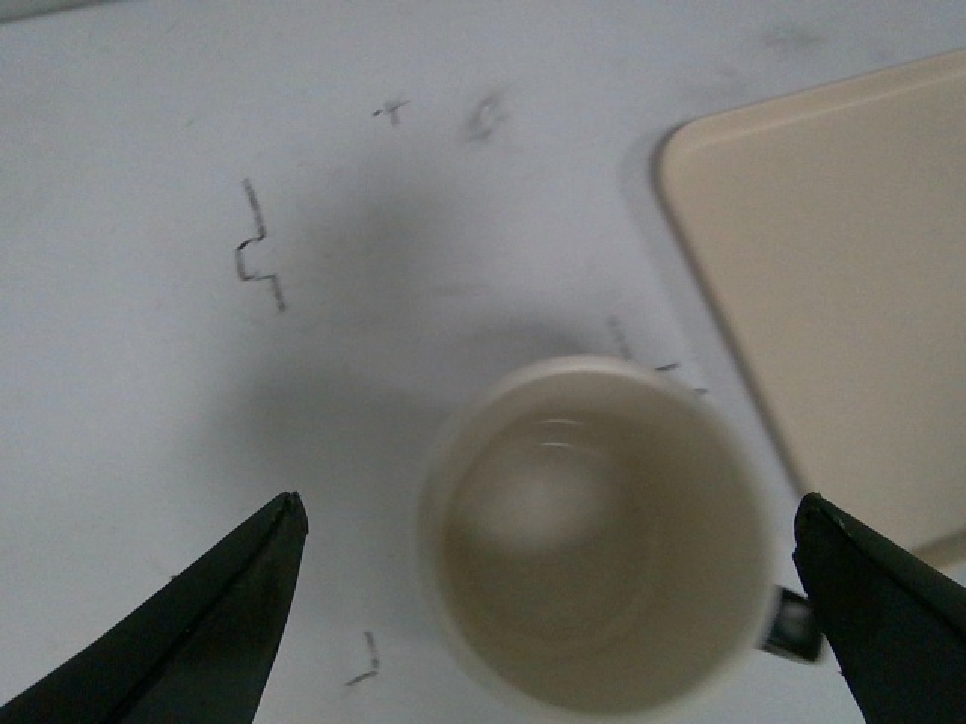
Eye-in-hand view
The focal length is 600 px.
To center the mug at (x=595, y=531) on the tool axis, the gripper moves 3.5 cm to the right and 10.1 cm down.
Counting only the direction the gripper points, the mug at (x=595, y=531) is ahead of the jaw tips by 9.3 cm.
